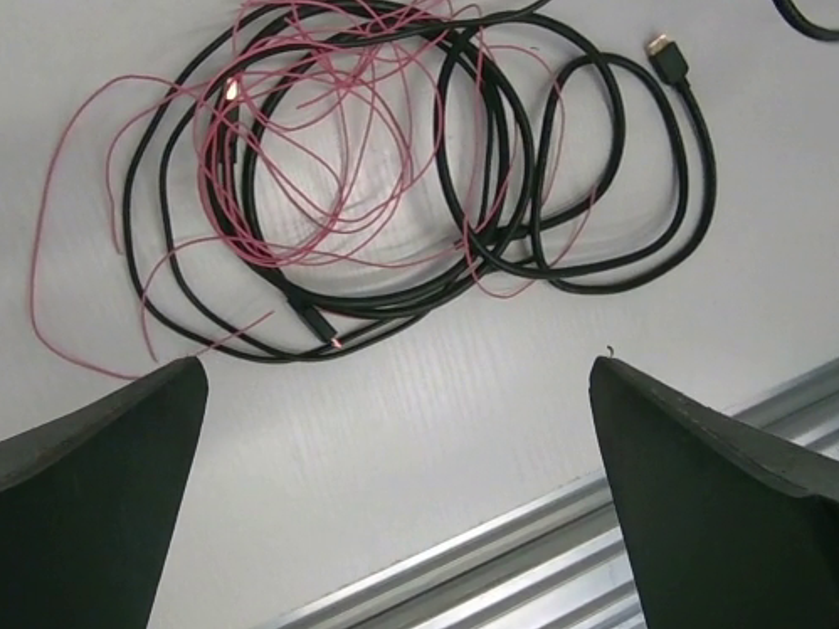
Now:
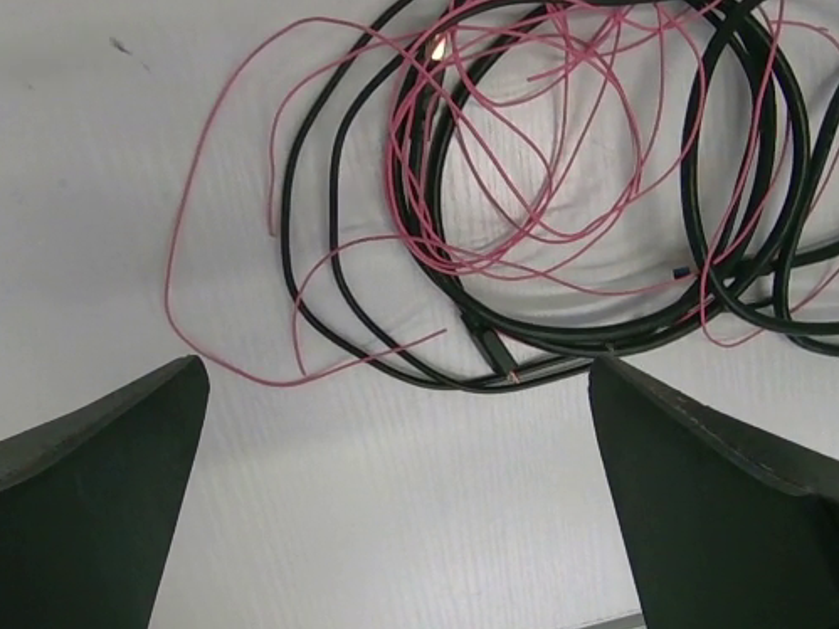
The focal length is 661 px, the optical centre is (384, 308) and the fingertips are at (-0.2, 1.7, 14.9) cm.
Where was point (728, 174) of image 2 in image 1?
[477, 164]
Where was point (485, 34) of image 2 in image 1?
[265, 76]
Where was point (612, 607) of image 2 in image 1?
[457, 527]
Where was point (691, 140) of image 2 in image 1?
[439, 139]
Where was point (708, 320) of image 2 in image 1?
[480, 277]
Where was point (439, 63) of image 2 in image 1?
[232, 101]
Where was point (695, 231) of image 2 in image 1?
[455, 208]
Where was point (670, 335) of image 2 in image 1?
[450, 293]
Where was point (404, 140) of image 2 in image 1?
[212, 163]
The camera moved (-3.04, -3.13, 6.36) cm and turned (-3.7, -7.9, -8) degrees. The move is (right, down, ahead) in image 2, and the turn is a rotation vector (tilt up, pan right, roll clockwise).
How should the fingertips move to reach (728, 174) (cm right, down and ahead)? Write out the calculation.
In image 1: (477, 164)
Lens distortion: small
Corrected for the turn = (477, 164) rotated by (3.7, 7.9, 8) degrees = (598, 135)
Shift in x = 598 - 728 = -130 px
Pixels from centre = 598 - 384 = 214 px
Depth = (focal length * move right - pixels from centre * move ahead) / shift = (661 * (-3.04) - 214 * 6.36) / (-130) = (-2009.44 - 1361.04) / (-130) = -3370.48 / (-130) = 25.9 cm
Right of the camera: about 13.9 cm
Down from the camera: about -5.4 cm
From the fingertips = (right, down, depth) - fingertips = (13.9, -5.4, 25.9) - (-0.2, 1.7, 14.9) = (14.1, -7.1, 11.0) cm
Between the fingers? no
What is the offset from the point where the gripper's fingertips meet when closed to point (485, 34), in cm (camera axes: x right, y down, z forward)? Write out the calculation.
In image 1: (265, 76)
Lens distortion: small
Corrected for the turn = (265, 76) rotated by (3.7, 7.9, 8) degrees = (392, 22)
Shift in x = 392 - 485 = -93 px
Pixels from centre = 392 - 384 = 8 px
Depth = (focal length * move right - pixels from centre * move ahead) / shift = (661 * (-3.04) - 8 * 6.36) / (-93) = (-2009.44 - 50.88) / (-93) = -2060.32 / (-93) = 22.2 cm
Right of the camera = (x - centre x) * depth / focal length = (485 - 384) * 22.2 / 661 = 3.4 cm
Down from the camera = (y - centre y) * depth / focal length = (34 - 308) * 22.2 / 661 = -9.2 cm
From the fingertips = (right, down, depth) - fingertips = (3.4, -9.2, 22.2) - (-0.2, 1.7, 14.9) = (3.6, -10.9, 7.3) cm
Between the fingers? no
